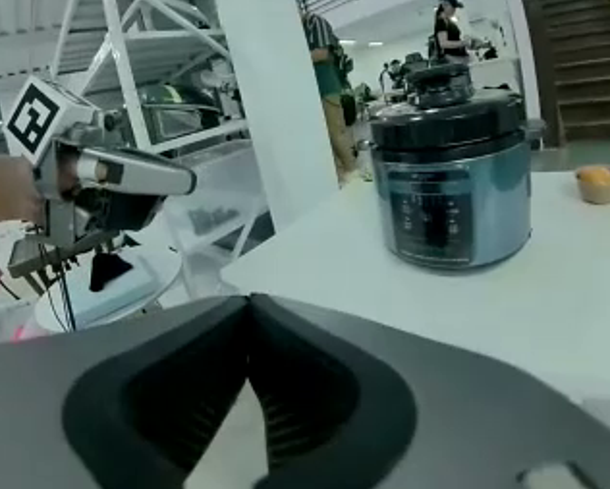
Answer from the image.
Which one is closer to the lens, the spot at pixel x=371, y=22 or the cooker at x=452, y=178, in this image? the cooker at x=452, y=178
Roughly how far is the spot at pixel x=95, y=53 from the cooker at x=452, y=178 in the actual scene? 8.2 feet
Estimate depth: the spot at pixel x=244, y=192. 4.2 feet
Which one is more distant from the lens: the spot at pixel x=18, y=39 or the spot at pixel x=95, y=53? the spot at pixel x=18, y=39
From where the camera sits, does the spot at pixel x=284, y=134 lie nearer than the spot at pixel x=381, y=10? yes
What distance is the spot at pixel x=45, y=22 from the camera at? 6.6 feet
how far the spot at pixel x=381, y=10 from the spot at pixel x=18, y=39 22.2 feet
